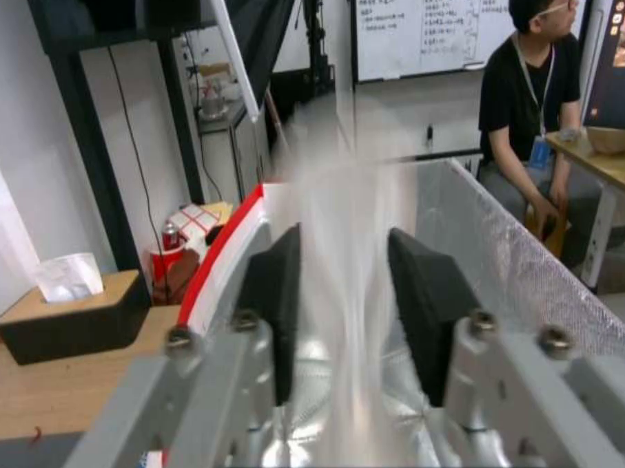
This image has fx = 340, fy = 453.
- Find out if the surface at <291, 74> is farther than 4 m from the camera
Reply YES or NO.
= NO.
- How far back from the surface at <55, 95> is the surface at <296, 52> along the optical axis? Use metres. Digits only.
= 1.714
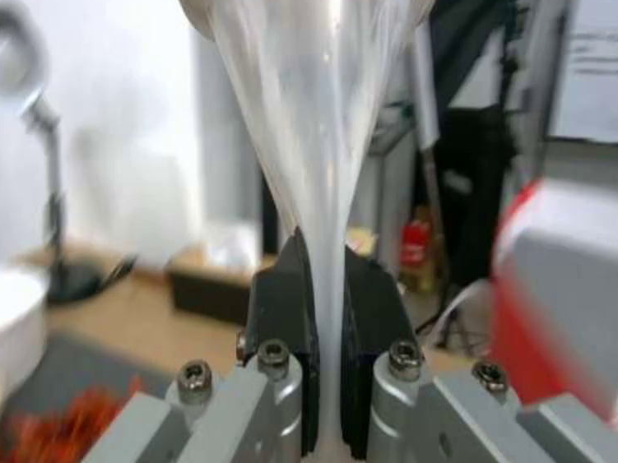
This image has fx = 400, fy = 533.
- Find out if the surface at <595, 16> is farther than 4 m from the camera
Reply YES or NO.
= NO.
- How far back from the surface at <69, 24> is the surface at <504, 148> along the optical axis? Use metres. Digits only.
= 0.988
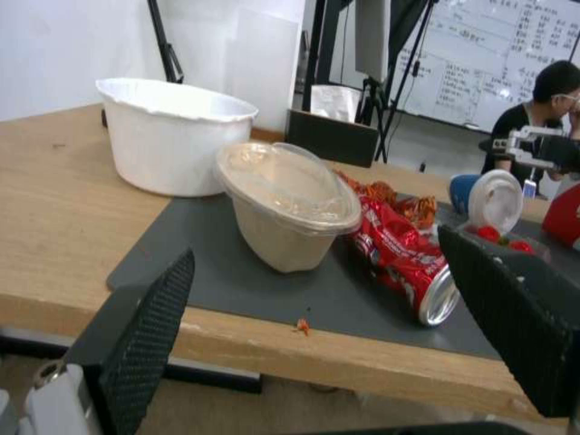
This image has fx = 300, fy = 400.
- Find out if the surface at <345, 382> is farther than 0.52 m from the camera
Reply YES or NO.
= NO.
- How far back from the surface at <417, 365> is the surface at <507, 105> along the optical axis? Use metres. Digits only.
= 2.361
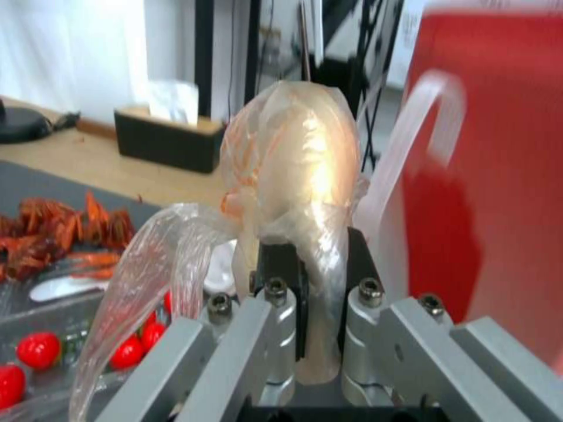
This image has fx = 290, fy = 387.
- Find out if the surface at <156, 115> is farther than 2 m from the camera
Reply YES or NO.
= NO.
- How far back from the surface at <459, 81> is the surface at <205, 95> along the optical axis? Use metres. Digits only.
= 0.689
